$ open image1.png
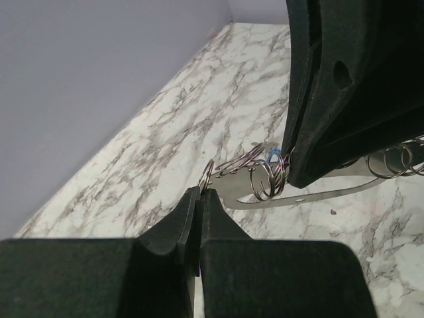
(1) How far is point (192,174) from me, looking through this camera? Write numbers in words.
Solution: five hundred twenty-eight millimetres
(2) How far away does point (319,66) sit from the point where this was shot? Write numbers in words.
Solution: ninety-six millimetres
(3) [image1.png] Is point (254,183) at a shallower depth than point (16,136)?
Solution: yes
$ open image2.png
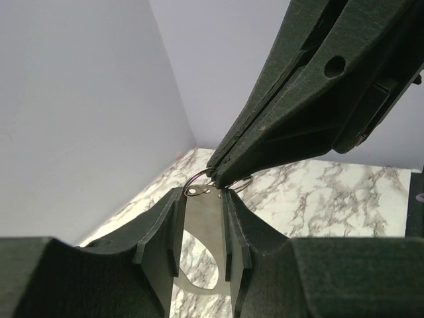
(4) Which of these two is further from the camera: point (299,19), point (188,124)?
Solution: point (188,124)
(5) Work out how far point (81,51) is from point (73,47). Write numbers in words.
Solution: twenty-two millimetres
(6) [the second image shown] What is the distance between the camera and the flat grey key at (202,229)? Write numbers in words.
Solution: one hundred seventy-one millimetres
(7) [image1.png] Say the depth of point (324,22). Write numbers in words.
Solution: seventy-four millimetres
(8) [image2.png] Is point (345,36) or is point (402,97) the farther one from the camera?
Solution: point (402,97)
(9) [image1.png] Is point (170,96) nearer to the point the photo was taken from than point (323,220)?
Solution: no
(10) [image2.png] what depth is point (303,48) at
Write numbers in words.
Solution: one hundred twenty-three millimetres
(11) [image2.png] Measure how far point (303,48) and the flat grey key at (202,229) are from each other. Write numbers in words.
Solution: one hundred twenty millimetres
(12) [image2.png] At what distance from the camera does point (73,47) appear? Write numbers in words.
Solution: six hundred forty-four millimetres
